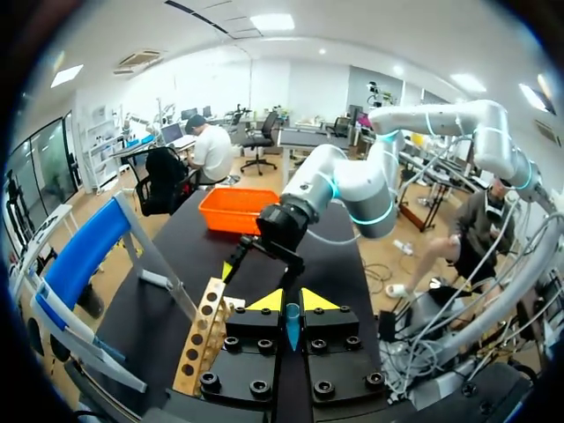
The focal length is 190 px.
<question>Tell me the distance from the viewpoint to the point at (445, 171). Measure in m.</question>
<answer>1.809 metres, roughly.</answer>
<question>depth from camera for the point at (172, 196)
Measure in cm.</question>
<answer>The point at (172, 196) sits about 115.3 centimetres away.</answer>
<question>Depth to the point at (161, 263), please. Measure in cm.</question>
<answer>Somewhere near 33.9 centimetres.</answer>
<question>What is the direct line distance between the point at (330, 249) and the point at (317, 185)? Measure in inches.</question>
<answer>Just about 10.3 inches.</answer>
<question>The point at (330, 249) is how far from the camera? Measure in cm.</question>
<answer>Approximately 56.1 centimetres.</answer>
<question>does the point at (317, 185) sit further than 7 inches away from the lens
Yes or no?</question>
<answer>yes</answer>
